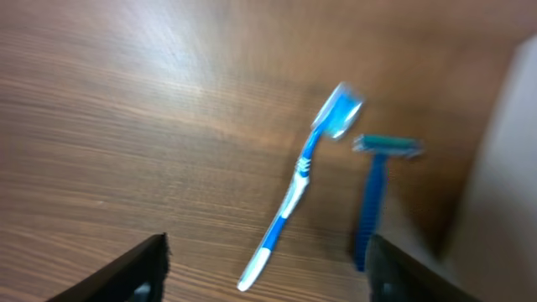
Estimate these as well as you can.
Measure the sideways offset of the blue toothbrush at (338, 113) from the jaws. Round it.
5 cm right
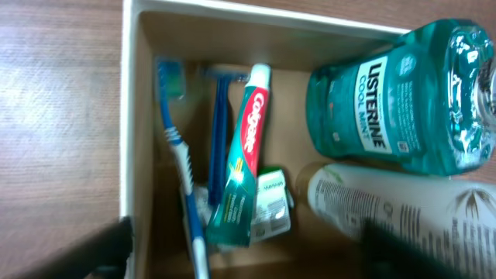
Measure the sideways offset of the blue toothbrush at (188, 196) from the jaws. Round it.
4 cm left
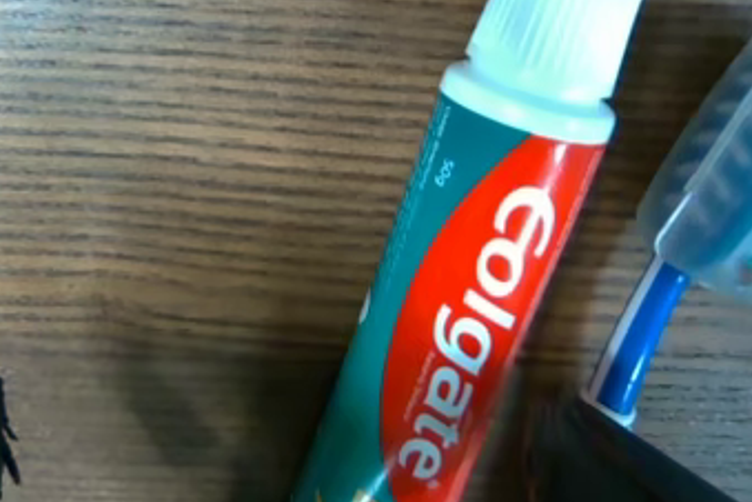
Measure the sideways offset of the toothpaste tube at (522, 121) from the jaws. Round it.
3 cm right
